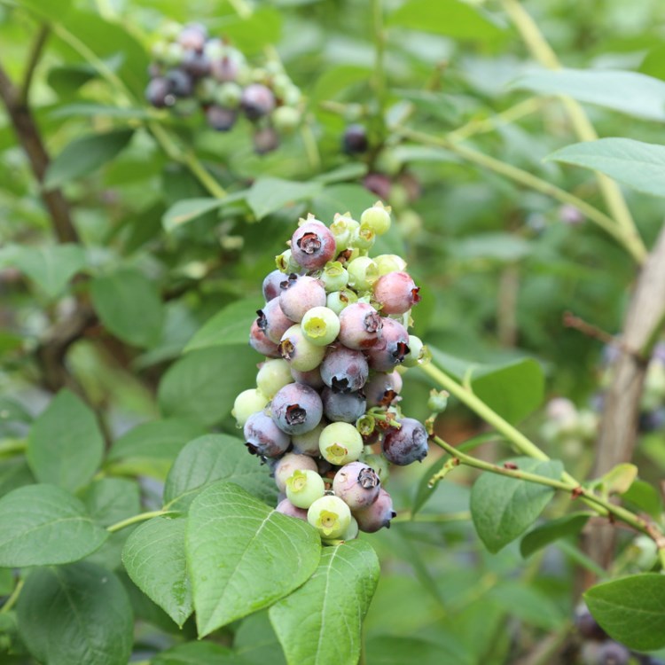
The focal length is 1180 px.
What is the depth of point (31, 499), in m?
0.340
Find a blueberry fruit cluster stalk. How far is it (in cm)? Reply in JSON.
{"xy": [334, 375], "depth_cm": 30.9}
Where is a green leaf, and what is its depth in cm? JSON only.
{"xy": [244, 555], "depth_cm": 28.5}
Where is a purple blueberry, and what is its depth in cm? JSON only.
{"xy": [297, 409], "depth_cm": 31.1}
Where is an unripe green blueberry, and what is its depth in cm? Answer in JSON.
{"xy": [329, 516], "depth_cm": 30.7}
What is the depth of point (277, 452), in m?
0.321
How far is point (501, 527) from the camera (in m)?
0.364
